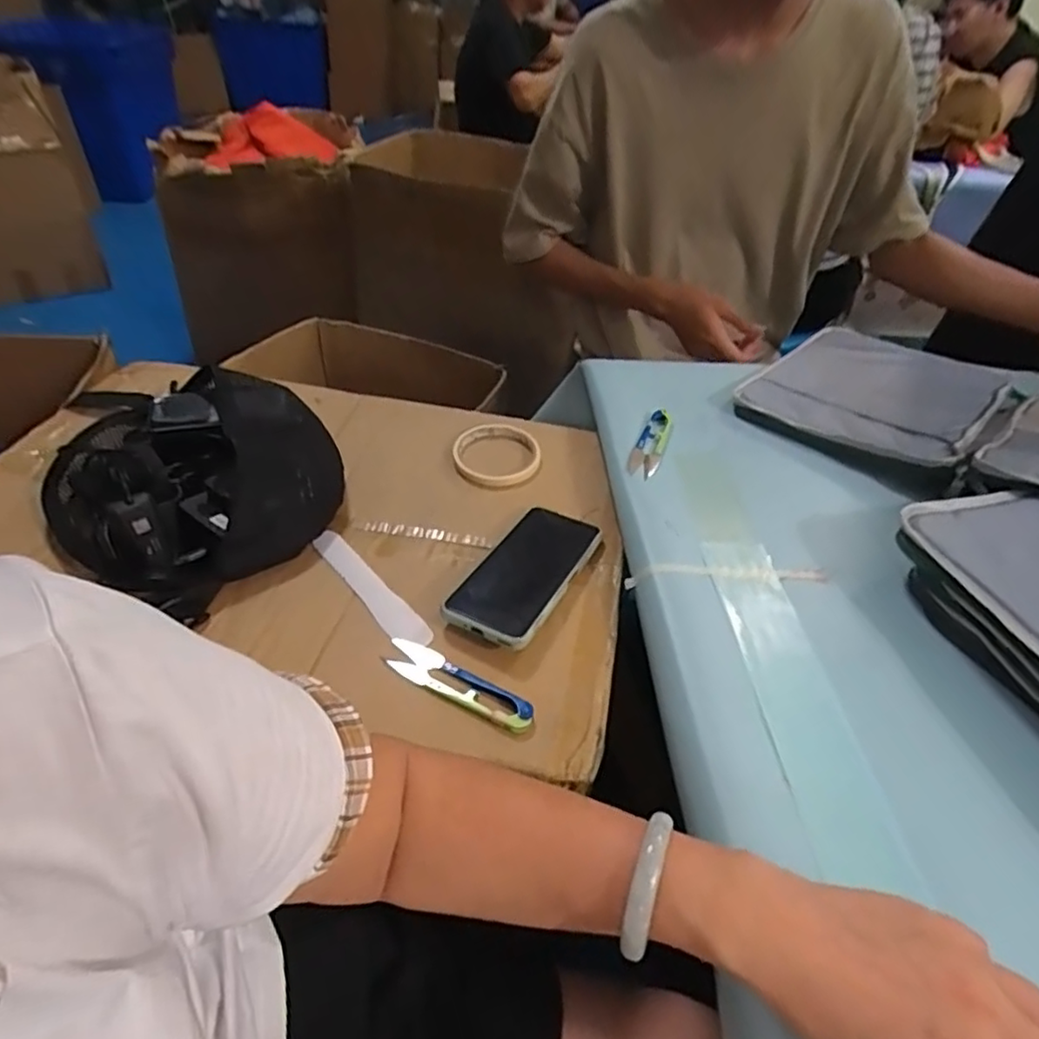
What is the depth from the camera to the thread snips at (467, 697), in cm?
45.4
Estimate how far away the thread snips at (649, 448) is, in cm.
63.6
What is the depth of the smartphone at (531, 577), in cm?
52.7
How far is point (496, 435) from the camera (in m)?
0.655
